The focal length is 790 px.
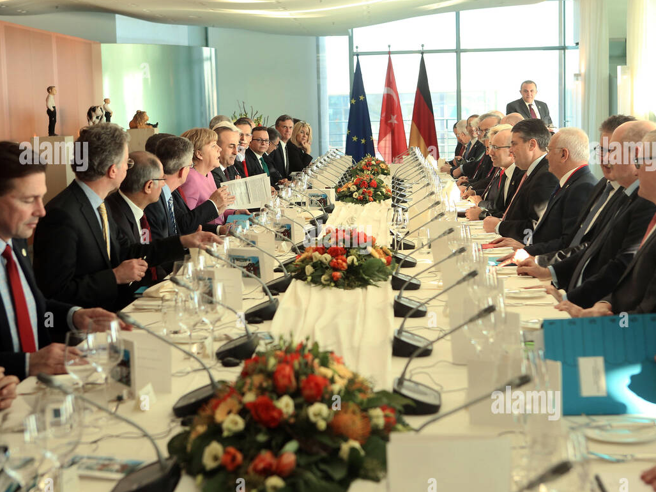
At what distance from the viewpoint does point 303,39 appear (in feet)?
57.8

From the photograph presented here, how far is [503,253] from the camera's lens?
445 cm

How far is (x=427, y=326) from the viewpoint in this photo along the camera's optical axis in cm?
281

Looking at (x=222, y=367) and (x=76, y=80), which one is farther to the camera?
(x=76, y=80)

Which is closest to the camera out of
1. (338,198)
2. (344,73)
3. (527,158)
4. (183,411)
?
(183,411)

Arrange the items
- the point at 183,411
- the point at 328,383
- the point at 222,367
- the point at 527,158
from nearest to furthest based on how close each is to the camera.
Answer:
the point at 328,383 < the point at 183,411 < the point at 222,367 < the point at 527,158

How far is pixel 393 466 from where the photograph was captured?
1.32m

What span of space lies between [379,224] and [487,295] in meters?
3.35

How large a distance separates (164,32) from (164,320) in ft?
48.7

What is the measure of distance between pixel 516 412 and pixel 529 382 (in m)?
0.24

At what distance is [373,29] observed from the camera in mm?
16931

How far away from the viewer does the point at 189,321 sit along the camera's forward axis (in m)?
2.41

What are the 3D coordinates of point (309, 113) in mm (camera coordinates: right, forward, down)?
(-410, 17700, -2941)

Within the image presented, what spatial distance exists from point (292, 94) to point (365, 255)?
14444mm

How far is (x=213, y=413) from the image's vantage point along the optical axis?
1.58 metres

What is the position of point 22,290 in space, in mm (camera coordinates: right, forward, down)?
(-1011, 2634, 147)

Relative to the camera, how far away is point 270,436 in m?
1.49

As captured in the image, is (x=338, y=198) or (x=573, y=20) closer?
(x=338, y=198)

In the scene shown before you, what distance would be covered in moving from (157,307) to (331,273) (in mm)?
753

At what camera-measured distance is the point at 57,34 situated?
1324 centimetres

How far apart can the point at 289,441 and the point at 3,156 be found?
1495 mm

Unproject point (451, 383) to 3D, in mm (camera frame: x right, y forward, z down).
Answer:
(339, 2155, 375)

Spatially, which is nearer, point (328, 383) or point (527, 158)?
point (328, 383)
